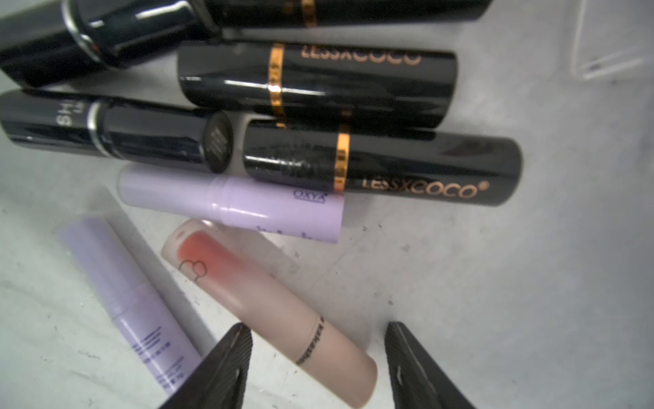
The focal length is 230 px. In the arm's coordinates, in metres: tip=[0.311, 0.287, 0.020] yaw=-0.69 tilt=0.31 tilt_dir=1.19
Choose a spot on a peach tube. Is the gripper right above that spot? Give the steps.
Peach tube: pixel (269, 308)
Going straight down, the gripper lands at: (318, 335)
Error right in the picture: about -0.018 m
Error up in the picture: about 0.016 m
Picture right, in the arm's axes = (cos(yaw), sin(yaw)) = (cos(-0.69), sin(-0.69)) = (0.771, -0.637)
Picture up, in the arm's axes = (-sin(yaw), cos(yaw)) = (0.637, 0.771)
Move = error right * picture right + error up * picture up = -0.018 * (0.771, -0.637) + 0.016 * (0.637, 0.771) = (-0.004, 0.024) m
New position = tip + move = (0.311, 0.287) + (-0.004, 0.024) = (0.307, 0.311) m
Distance to move = sqrt((-0.004)^2 + 0.024^2) = 0.024 m
Lined up (within 0.02 m)? 0.024 >= 0.02, so no
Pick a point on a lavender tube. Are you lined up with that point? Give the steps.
Lavender tube: pixel (141, 317)
Going straight down, the gripper lands at: (318, 335)
Error right in the picture: about -0.080 m
Error up in the picture: about 0.001 m
Picture right, in the arm's axes = (cos(yaw), sin(yaw)) = (cos(-0.69), sin(-0.69)) = (0.771, -0.637)
Picture up, in the arm's axes = (-sin(yaw), cos(yaw)) = (0.637, 0.771)
Move = error right * picture right + error up * picture up = -0.080 * (0.771, -0.637) + 0.001 * (0.637, 0.771) = (-0.061, 0.052) m
New position = tip + move = (0.311, 0.287) + (-0.061, 0.052) = (0.250, 0.339) m
Distance to move = sqrt((-0.061)^2 + 0.052^2) = 0.080 m
Lined up (within 0.02 m)? 0.080 >= 0.02, so no
